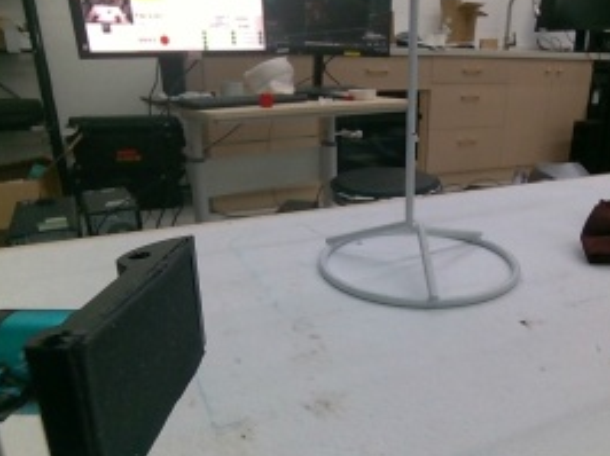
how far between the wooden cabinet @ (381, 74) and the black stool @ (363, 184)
149.3 centimeters

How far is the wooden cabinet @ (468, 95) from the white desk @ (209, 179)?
182.1 centimeters

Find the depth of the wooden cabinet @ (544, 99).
327.7 centimeters

